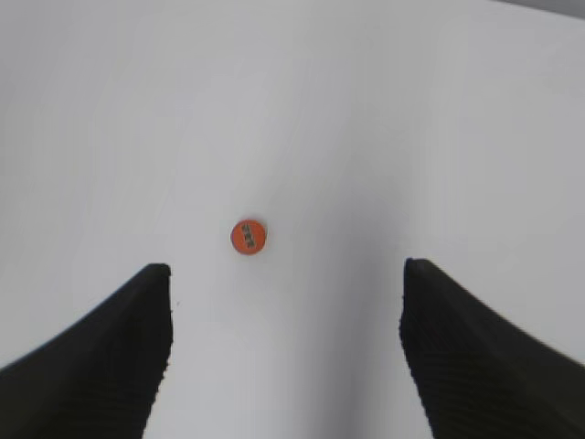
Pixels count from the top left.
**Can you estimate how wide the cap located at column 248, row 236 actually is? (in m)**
Roughly 0.030 m

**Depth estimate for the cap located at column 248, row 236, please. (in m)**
Roughly 0.374 m

